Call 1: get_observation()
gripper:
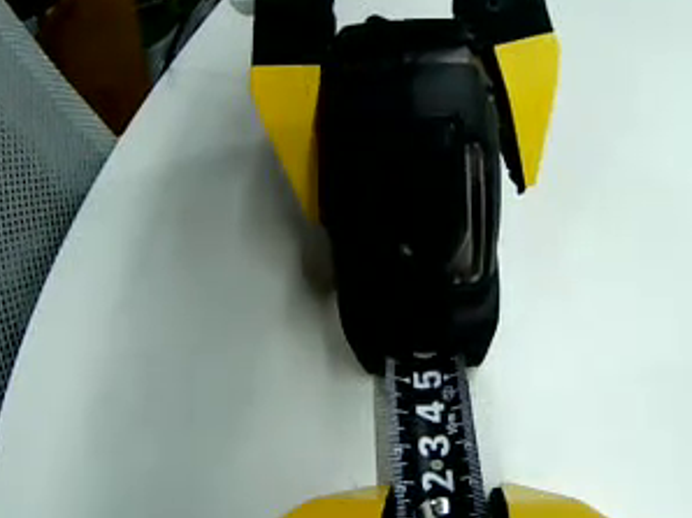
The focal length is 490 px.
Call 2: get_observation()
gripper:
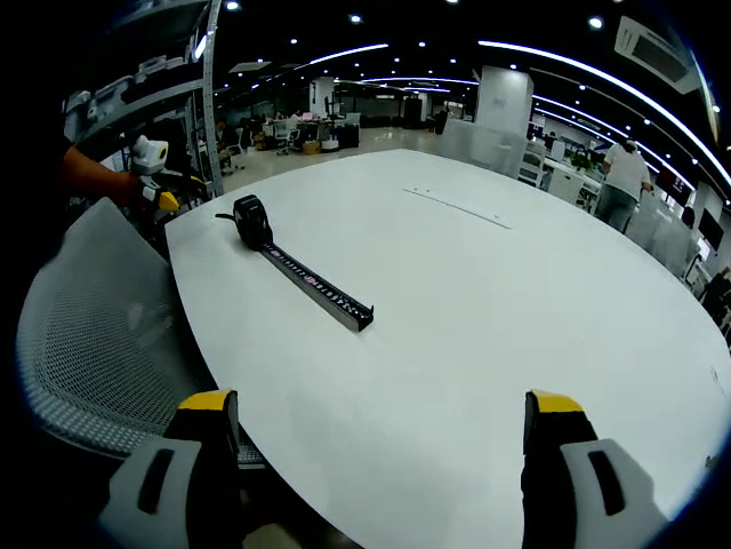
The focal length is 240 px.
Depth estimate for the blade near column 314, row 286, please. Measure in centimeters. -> 30.6
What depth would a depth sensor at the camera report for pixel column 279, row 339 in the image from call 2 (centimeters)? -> 25.8
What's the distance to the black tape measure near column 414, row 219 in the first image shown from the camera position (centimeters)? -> 11.2
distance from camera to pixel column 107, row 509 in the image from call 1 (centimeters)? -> 13.3
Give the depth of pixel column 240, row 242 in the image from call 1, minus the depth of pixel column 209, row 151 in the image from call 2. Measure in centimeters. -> -64.6
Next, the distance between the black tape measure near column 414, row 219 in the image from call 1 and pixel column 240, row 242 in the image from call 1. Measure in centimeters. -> 10.5
